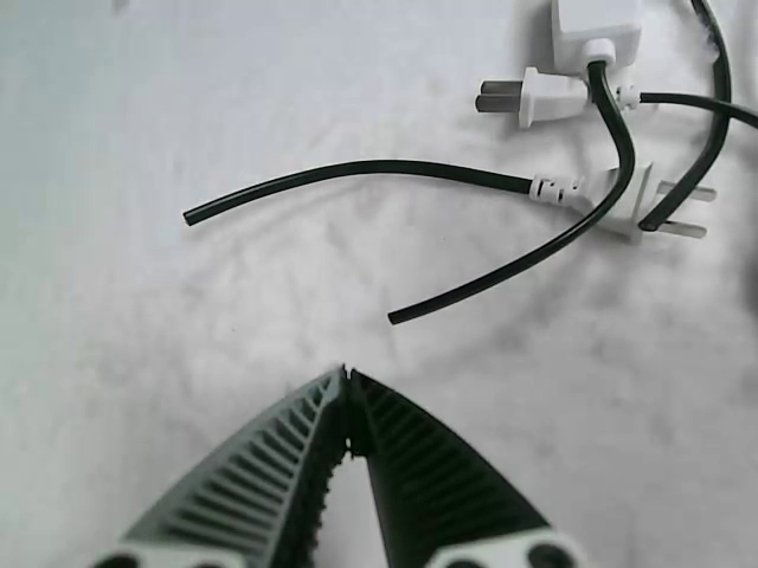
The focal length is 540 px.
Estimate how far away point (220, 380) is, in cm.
16.2
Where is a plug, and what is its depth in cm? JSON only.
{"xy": [580, 194], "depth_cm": 15.4}
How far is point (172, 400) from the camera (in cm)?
16.3
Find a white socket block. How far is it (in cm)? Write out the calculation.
Location: (593, 30)
Endpoints: (553, 37), (638, 37)
Size in pixels = 638 − 553 = 85 px
Actual size ≈ 2.5 cm
Depth = focal length × actual size ÷ size in pixels = 540 × 2.5 ÷ 85 = 15.9 cm
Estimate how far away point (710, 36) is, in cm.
16.2
